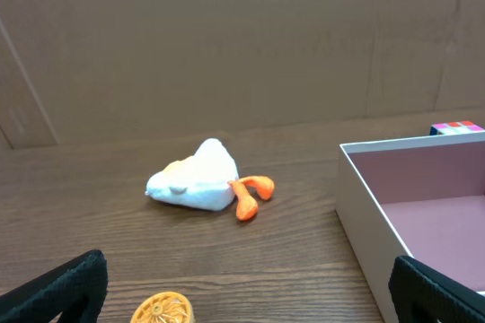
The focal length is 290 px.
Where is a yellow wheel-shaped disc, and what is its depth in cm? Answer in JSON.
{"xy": [162, 309], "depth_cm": 24.4}
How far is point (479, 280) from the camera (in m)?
0.264
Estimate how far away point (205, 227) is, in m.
0.361
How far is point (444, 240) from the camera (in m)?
0.306
